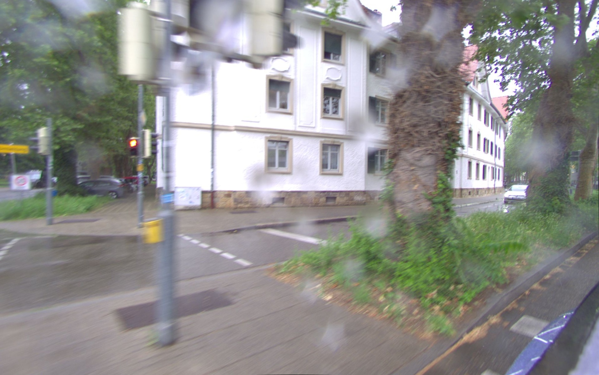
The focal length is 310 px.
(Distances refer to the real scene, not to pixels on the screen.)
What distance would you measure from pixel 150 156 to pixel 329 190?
9.51 metres

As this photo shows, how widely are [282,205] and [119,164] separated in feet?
123

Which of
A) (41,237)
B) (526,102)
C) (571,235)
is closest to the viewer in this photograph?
(571,235)

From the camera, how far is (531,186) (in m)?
10.6

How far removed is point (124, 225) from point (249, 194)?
19.5 ft

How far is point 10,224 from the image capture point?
11.0 m

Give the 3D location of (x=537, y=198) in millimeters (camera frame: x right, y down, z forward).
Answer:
(7876, 449, 10073)

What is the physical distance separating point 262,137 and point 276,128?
2.60ft

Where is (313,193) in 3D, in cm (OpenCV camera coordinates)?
(95, 52, 1661)

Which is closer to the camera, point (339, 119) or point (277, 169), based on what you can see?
point (277, 169)

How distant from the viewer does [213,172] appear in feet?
48.2

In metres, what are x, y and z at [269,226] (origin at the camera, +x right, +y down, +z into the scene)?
(-0.91, 1.44, 10.91)

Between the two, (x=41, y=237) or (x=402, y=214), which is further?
(x=41, y=237)

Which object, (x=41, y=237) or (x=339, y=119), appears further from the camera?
(x=339, y=119)

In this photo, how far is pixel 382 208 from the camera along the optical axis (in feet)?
17.0

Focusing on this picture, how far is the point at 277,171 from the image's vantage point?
1580 centimetres

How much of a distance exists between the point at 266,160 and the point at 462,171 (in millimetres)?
20950

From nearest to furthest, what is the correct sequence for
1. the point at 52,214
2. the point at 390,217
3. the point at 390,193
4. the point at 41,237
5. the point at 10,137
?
the point at 390,217 < the point at 390,193 < the point at 41,237 < the point at 52,214 < the point at 10,137

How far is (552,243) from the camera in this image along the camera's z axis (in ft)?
21.8

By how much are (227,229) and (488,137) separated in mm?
36180

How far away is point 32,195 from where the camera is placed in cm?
1567

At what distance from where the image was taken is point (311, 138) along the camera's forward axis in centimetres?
1660

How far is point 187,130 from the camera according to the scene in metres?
14.3
